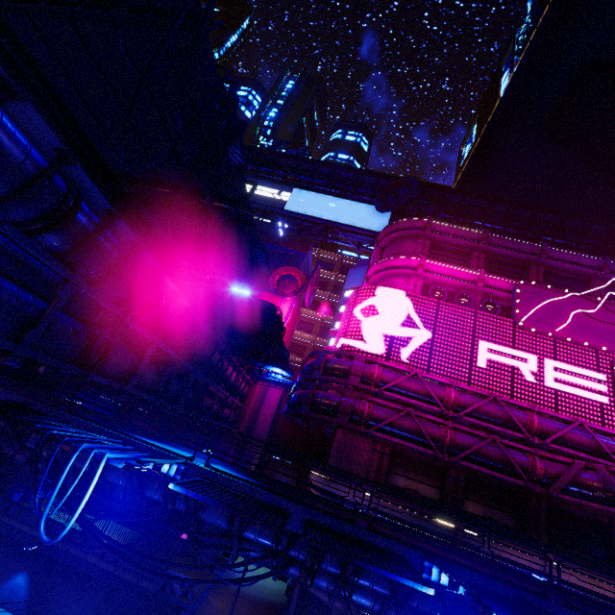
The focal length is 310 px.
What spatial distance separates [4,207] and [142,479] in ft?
28.9

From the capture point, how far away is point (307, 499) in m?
12.1

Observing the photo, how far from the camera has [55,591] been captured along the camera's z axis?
18422 mm

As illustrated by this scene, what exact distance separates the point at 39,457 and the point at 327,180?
3932cm

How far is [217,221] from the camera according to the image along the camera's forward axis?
29.2ft

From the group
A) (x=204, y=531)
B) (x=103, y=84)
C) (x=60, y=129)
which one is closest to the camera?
(x=103, y=84)

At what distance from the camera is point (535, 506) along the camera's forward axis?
19609mm

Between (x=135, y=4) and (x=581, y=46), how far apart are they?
5681 cm

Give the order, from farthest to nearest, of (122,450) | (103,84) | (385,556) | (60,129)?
1. (122,450)
2. (385,556)
3. (60,129)
4. (103,84)

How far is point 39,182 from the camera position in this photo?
707 cm

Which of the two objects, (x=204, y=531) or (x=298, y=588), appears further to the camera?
(x=298, y=588)

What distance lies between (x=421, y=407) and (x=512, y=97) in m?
54.7

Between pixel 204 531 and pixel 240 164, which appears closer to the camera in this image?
pixel 240 164

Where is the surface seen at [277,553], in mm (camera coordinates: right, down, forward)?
(-984, 7978, 9992)

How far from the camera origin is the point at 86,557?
19.1 m

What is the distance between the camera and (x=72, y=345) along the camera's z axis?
940 cm

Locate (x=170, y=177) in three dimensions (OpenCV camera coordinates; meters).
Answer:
(-3.50, -3.33, 7.87)

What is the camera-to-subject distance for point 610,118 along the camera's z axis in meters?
38.8

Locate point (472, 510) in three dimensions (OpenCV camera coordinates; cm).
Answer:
(1066, 1315, 1989)

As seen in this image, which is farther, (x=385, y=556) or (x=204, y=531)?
(x=204, y=531)

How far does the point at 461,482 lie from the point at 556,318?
14292 millimetres

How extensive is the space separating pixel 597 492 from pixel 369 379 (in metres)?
13.0

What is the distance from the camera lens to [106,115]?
6695 millimetres
